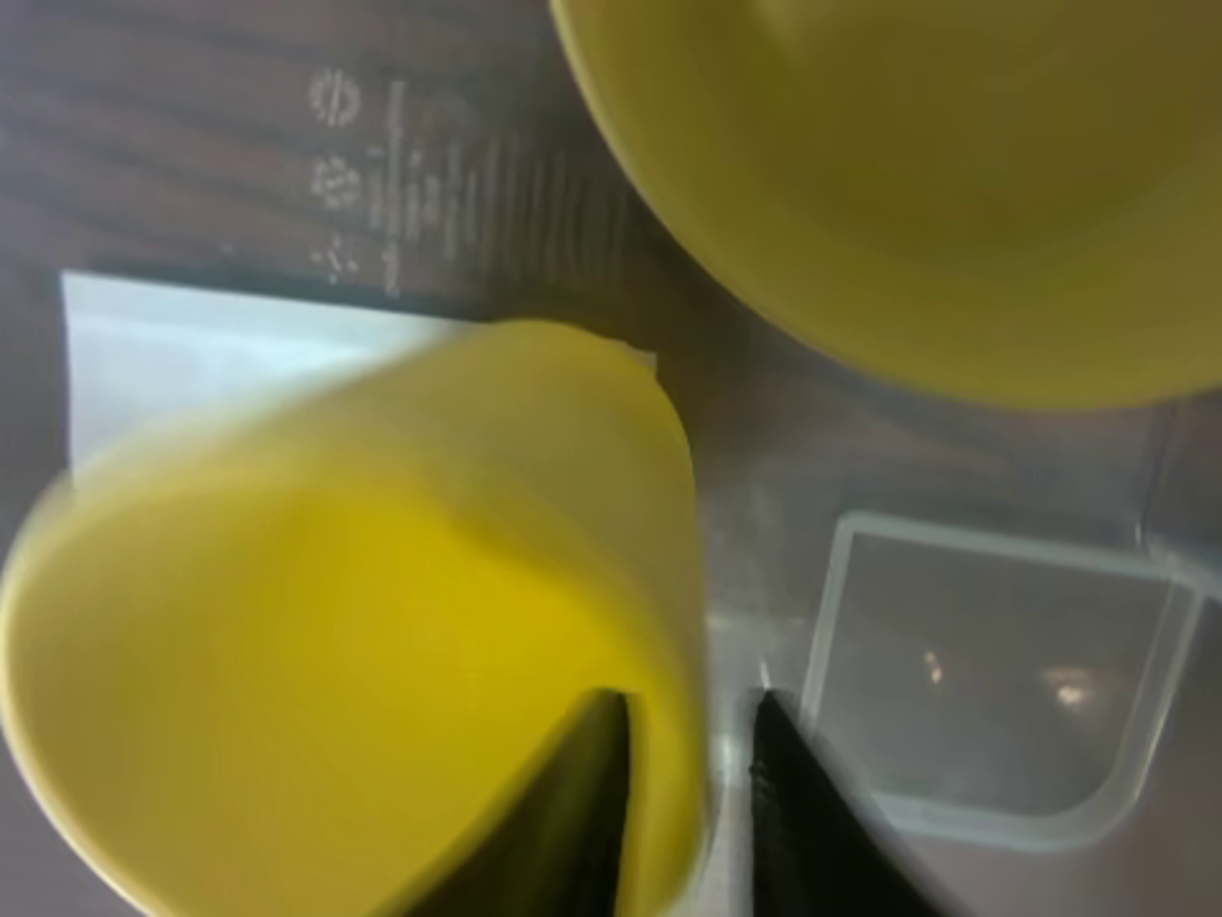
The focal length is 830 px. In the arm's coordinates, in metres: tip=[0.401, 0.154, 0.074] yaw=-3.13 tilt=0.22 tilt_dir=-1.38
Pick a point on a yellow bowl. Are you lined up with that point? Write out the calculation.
Yellow bowl: at (1057, 202)
Where the gripper would land: (697, 537)
Gap right in the picture ≈ 0.063 m
Gap up in the picture ≈ 0.067 m
Picture right, in the arm's axes = (cos(yaw), sin(yaw)) = (cos(-3.13), sin(-3.13)) = (-1.000, -0.012)
Picture up, in the arm's axes = (-sin(yaw), cos(yaw)) = (0.012, -1.000)
Move = gap right * picture right + gap up * picture up = 0.063 * (-1.000, -0.012) + 0.067 * (0.012, -1.000) = (-0.062, -0.068) m
Target = tip + move = (0.401, 0.154) + (-0.062, -0.068) = (0.339, 0.086) m
Length of the move = sqrt((-0.062)^2 + (-0.068)^2) = 0.092 m
Lined up (within 0.02 m)? 0.092 >= 0.02, so no
